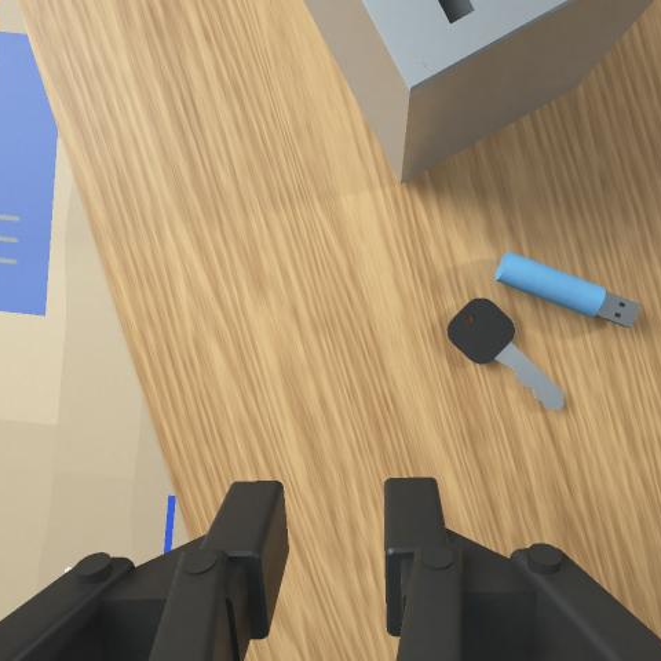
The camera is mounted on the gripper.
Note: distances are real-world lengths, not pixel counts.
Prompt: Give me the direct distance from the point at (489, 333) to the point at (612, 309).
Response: 1.5 inches

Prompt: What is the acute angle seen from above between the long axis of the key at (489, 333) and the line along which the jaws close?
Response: 45 deg

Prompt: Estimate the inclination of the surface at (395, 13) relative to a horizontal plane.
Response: 0 deg

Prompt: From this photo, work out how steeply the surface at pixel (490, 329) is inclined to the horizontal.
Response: 0 deg

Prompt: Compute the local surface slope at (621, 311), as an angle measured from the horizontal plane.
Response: 0 deg

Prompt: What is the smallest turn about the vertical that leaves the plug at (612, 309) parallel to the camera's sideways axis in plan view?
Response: 21 deg

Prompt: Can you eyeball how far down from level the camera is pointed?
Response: 83 deg

